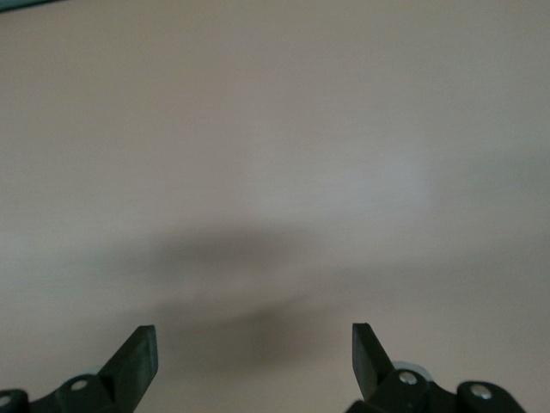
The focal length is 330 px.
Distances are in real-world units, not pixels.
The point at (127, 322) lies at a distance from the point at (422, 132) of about 26 centimetres.
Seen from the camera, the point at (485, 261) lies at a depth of 24 centimetres.
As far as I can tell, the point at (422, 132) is 25 centimetres from the camera.
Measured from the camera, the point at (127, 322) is 25 centimetres away.
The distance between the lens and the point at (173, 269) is 25 centimetres.
